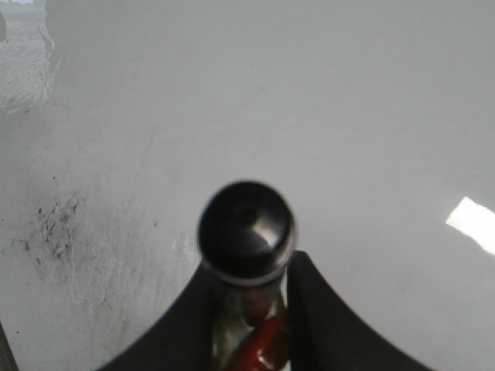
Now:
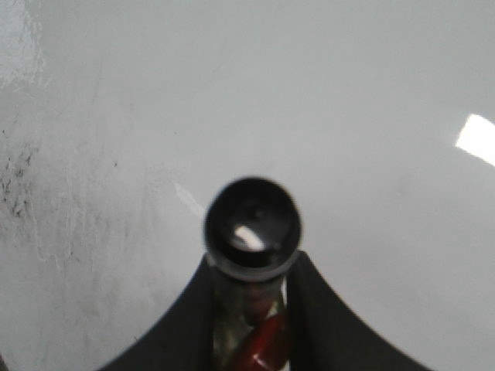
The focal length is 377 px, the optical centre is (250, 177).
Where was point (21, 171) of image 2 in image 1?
[66, 216]
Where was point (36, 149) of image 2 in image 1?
[83, 199]
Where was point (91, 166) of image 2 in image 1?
[132, 223]
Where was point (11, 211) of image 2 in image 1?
[52, 252]
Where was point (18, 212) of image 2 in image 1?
[59, 254]
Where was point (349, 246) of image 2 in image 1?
hidden
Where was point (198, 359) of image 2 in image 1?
on the gripper
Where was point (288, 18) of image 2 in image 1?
[318, 126]
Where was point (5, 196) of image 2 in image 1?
[48, 237]
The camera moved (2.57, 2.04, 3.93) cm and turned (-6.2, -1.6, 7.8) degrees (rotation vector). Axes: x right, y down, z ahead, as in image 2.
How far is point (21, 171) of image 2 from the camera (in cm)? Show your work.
In image 1: (66, 216)
Lens distortion: small
With the camera's turn undone = (66, 216) rotated by (6.2, 1.6, -7.8) degrees = (84, 198)
Disparity in x = 84 − 21 = 63 px
Pixels from centre = 84 − 250 = -166 px
Depth = (focal length × move right − pixels from centre × move ahead) / disparity = (377 × 2.57 − (-166) × 3.93) / 63 = (968.89 − (-652.38)) / 63 = 1621.27 / 63 = 25.7 cm
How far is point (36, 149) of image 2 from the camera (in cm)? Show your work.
In image 1: (83, 199)
Lens distortion: small
With the camera's turn undone = (83, 199) rotated by (6.2, 1.6, -7.8) degrees = (98, 180)
Disparity in x = 98 − 36 = 62 px
Pixels from centre = 98 − 250 = -152 px
Depth = (focal length × move right − pixels from centre × move ahead) / disparity = (377 × 2.57 − (-152) × 3.93) / 62 = (968.89 − (-597.36)) / 62 = 1566.25 / 62 = 25.3 cm
